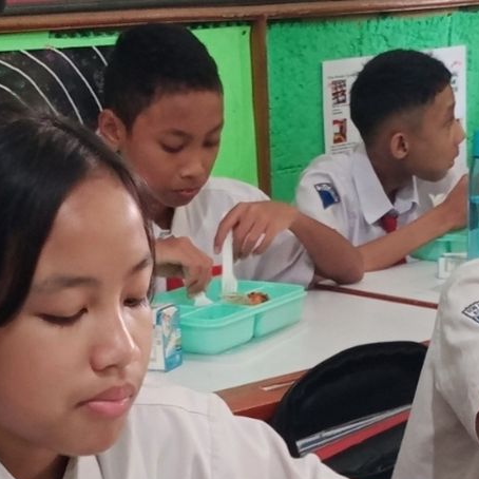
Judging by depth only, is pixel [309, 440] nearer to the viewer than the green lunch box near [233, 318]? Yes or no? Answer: Yes.
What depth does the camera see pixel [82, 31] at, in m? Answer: 3.388
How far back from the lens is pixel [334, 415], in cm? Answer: 237.4
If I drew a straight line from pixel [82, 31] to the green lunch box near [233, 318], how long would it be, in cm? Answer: 91.6
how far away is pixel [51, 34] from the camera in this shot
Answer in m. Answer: 3.336
